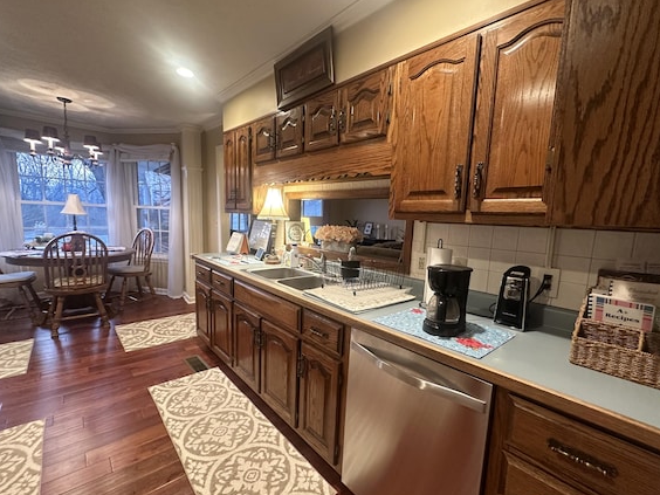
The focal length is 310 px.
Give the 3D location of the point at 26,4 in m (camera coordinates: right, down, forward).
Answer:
(-1.76, -1.41, 1.89)

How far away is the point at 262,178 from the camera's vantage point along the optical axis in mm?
2546

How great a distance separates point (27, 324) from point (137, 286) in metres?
1.23

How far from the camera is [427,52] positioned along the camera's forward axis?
1.34 meters

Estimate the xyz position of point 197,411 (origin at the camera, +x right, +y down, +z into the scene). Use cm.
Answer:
(-87, 108, 202)

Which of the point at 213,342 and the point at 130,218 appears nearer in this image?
the point at 213,342

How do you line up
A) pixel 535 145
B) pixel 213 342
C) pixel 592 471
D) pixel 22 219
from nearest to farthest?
pixel 592 471
pixel 535 145
pixel 213 342
pixel 22 219

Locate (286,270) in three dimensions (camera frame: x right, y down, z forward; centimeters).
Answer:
(-33, 19, 238)

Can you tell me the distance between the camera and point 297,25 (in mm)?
1905

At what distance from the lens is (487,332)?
1161 mm

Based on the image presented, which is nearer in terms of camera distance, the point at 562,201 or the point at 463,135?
the point at 562,201

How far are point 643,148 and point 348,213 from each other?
5.17ft

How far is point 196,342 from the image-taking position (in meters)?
3.11

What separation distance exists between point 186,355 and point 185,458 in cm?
132

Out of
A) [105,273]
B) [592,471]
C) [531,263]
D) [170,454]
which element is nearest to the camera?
[592,471]

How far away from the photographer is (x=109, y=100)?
3497 mm

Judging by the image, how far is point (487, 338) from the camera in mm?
1100

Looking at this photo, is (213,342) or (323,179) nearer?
(323,179)

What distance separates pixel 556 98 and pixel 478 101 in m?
0.42

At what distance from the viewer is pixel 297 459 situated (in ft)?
5.33

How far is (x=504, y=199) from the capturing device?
3.64 feet

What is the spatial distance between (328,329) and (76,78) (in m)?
3.39

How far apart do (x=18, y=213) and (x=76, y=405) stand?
334 centimetres
